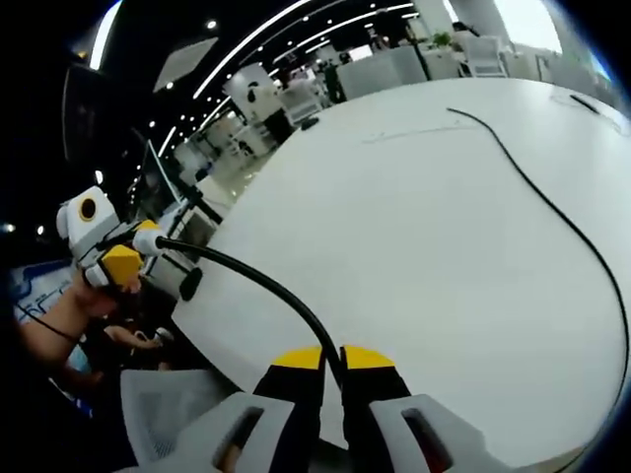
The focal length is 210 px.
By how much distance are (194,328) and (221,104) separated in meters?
6.139

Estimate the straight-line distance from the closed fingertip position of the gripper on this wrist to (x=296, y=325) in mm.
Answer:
143

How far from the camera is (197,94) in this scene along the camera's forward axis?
347.8 centimetres

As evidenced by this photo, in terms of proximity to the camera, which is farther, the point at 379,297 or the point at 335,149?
the point at 335,149

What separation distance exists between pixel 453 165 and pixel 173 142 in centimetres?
632.6

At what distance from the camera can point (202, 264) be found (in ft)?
1.747

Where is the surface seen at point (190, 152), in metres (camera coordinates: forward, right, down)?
(4.372, -3.596, -2.501)

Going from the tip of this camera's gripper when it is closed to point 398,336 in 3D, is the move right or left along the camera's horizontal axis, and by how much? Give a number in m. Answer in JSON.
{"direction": "right", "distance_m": 0.070}

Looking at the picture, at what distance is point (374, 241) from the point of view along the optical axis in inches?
10.93

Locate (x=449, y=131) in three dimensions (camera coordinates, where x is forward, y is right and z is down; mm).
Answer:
(348, 274, -249)

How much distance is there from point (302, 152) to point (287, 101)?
2.448 m

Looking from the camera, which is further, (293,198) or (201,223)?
(201,223)

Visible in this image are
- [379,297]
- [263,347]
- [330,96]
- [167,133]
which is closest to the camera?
[379,297]

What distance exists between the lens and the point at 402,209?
0.287 meters

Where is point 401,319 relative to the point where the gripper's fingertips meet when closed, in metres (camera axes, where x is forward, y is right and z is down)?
(0.070, 0.076, 0.015)

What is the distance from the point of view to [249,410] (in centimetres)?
4.6

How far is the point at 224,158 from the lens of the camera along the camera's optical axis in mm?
4760

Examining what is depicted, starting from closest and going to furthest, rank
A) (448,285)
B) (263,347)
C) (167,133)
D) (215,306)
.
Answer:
(448,285) → (263,347) → (215,306) → (167,133)

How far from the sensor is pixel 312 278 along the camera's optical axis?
29.4 centimetres

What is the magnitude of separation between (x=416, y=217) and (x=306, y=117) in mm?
2889

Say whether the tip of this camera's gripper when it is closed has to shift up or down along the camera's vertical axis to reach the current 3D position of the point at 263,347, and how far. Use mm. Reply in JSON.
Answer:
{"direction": "down", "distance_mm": 81}

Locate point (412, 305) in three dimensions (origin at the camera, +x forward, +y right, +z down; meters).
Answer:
(0.198, 0.092, 0.064)

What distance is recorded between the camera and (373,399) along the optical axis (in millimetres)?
55

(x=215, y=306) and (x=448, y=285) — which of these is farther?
(x=215, y=306)

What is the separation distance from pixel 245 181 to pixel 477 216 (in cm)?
377.6

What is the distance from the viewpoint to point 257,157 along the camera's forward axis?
156.22 inches

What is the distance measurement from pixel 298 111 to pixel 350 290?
2.989 m
